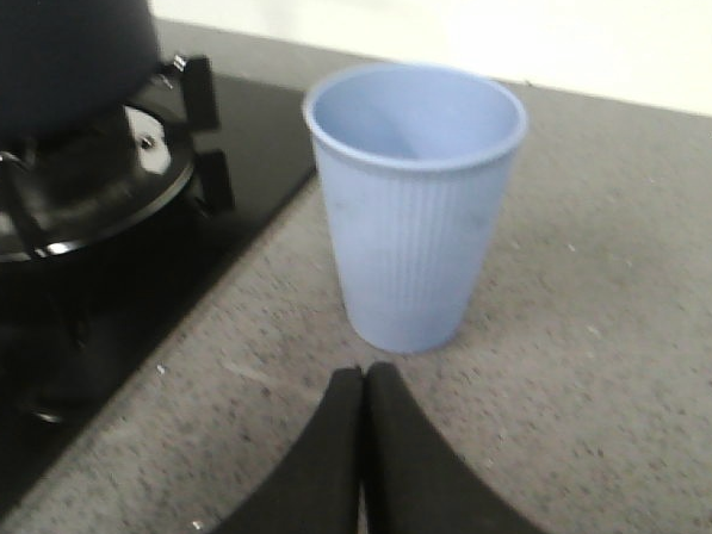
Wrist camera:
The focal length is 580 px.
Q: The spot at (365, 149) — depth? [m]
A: 0.258 meters.
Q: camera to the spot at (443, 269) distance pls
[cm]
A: 22.4 centimeters.
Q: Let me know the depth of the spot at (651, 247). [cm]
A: 32.4 centimeters.
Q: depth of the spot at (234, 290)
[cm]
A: 29.8 centimeters.
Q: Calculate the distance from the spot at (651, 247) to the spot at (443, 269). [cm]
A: 16.5 centimeters.
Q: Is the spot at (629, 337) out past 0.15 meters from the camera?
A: Yes.
